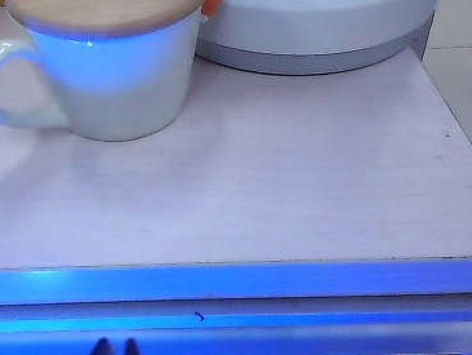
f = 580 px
<question>Would a gripper nudging the mug seen at [118, 89] straight to the image's closest side edge push it right or left?</question>
<answer>Left.</answer>
<question>If a marble started at the mug seen at [118, 89] and rolled straight toward the left edge of the photo, would it cross the photo's centre line?</question>
<answer>No.</answer>
